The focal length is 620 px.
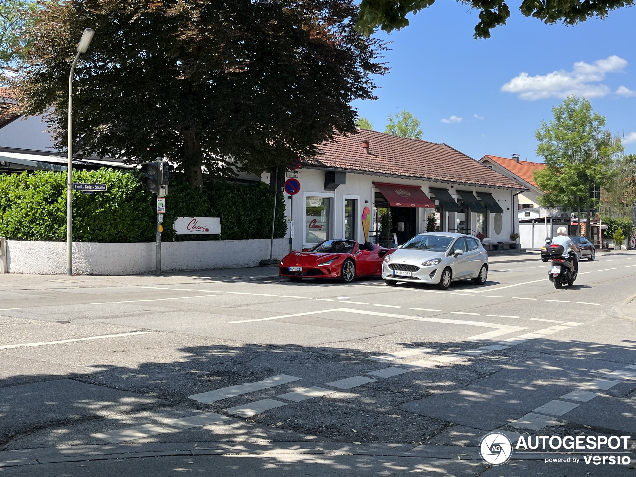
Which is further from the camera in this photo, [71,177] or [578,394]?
[71,177]

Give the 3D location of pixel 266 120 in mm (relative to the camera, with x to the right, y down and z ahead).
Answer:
(-1583, -3655, 19031)

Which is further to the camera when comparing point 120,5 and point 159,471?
point 120,5

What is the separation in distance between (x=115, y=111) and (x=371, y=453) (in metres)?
17.2

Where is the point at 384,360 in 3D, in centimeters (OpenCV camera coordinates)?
(81, 150, 752)

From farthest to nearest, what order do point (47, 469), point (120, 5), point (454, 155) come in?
point (454, 155) → point (120, 5) → point (47, 469)

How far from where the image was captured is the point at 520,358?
7914mm

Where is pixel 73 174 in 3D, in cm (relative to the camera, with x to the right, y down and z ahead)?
(-769, -201, 1934)

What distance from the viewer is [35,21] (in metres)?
19.6

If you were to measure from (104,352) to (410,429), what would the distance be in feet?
13.7

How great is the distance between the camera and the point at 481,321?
1116 centimetres

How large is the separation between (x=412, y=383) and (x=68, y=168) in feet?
49.8

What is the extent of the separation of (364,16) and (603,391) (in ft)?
14.7

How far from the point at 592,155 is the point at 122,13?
142 feet

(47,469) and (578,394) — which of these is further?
(578,394)

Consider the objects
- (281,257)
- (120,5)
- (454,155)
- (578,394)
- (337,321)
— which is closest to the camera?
(578,394)

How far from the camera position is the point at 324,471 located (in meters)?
4.04

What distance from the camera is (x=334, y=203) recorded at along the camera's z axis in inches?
1200

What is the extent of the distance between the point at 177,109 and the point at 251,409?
15.0 m

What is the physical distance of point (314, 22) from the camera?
19781 mm

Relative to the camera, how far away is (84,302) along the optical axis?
12.7 meters

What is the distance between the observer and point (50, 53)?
62.2 feet

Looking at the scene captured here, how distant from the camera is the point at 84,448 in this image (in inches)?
173
